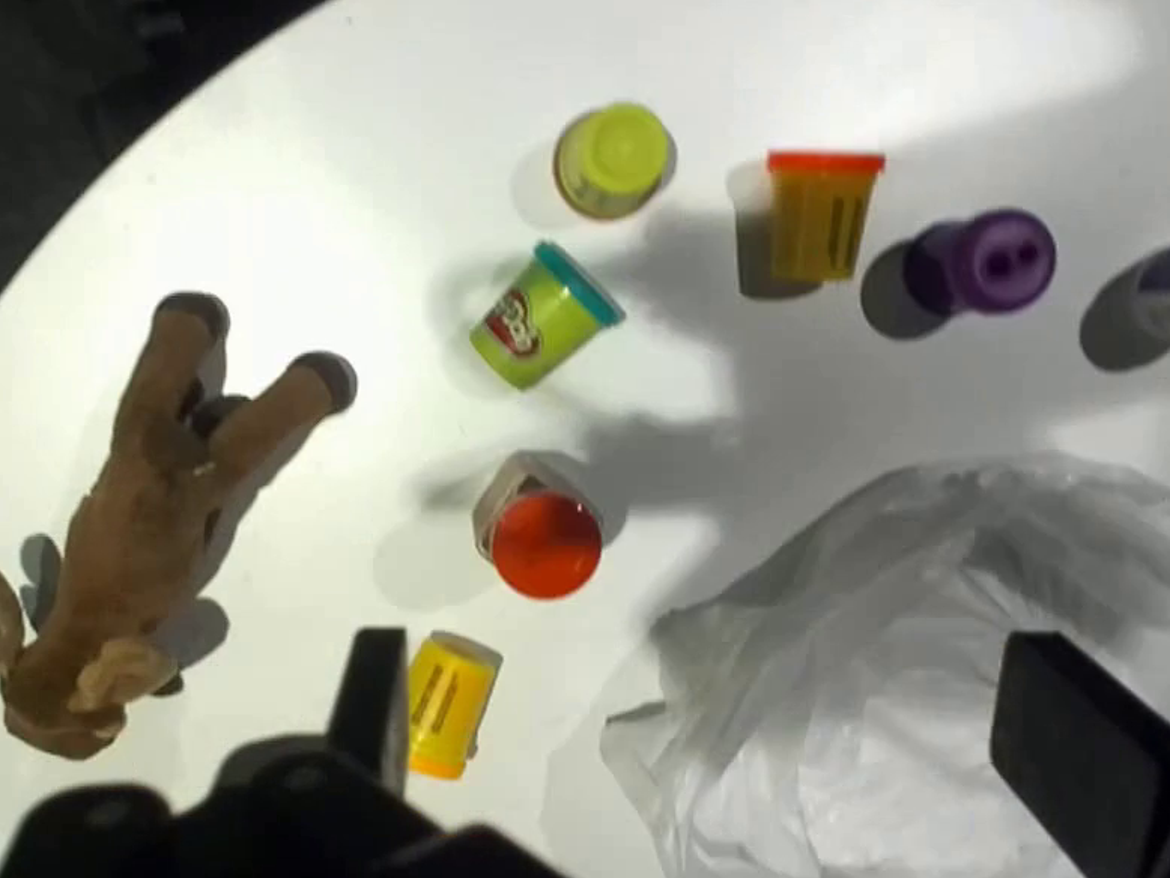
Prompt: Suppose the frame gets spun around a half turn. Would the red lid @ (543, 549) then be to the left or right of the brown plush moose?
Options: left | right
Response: left

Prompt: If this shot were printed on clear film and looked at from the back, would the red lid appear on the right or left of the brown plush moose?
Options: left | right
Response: left

